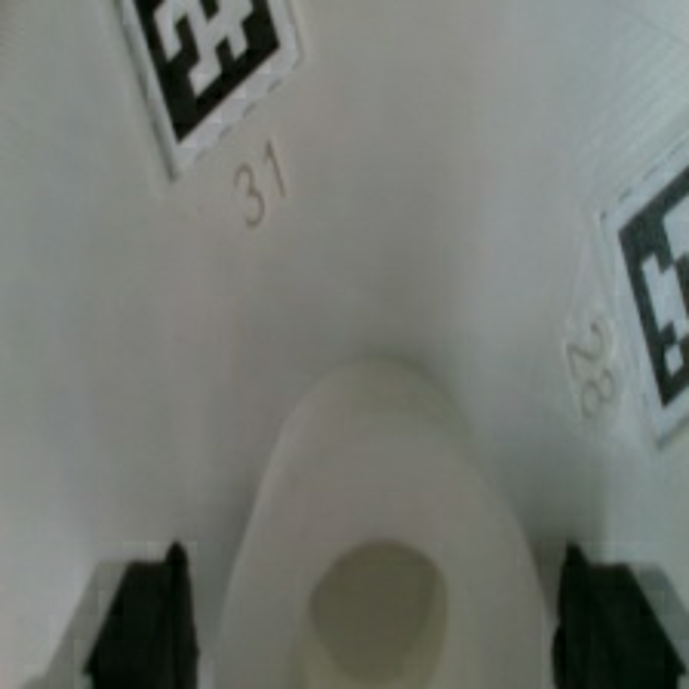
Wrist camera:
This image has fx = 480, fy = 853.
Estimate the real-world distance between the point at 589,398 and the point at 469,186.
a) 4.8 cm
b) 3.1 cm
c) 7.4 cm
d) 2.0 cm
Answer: b
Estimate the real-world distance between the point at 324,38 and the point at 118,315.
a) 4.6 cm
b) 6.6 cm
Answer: a
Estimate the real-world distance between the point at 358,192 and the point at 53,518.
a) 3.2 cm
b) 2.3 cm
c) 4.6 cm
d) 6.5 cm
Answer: d
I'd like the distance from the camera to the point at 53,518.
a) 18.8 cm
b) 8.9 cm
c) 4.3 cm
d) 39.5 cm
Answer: b
